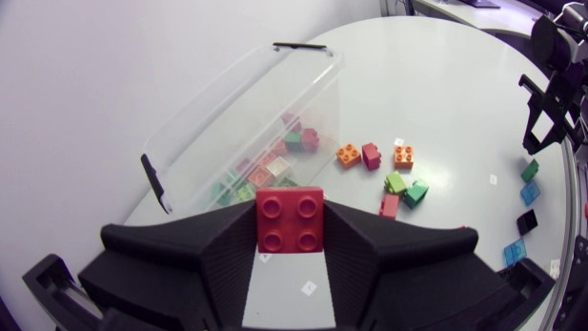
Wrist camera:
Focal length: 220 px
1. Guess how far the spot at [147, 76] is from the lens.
About 390 mm.
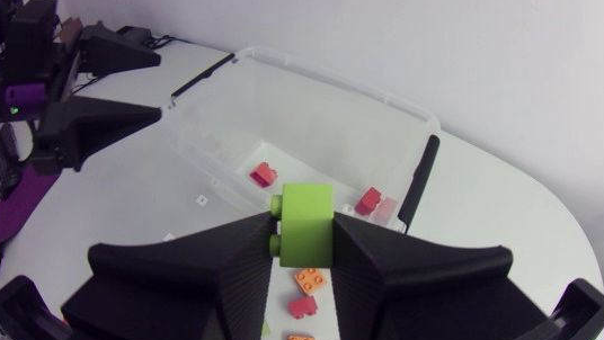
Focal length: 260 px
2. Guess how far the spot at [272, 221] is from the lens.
About 93 mm.
